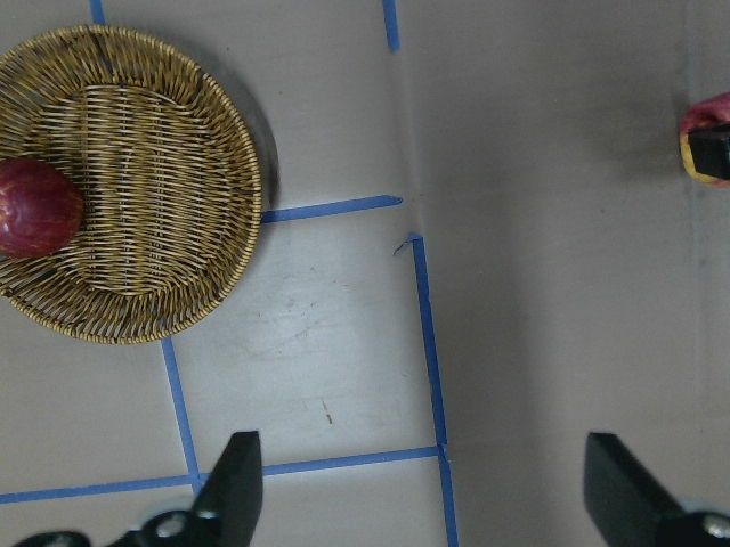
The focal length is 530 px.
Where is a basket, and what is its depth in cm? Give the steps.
Position in the image: (103, 103)
Opposite edges: (131, 31), (131, 342)
Span in pixels = 342 - 31 = 311 px
Real span ≈ 24.7 cm
Depth = focal length × real span / span in pixels = 530 × 24.7 / 311 = 42.1 cm
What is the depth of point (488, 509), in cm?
50.8
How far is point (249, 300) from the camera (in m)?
0.478
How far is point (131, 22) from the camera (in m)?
0.435
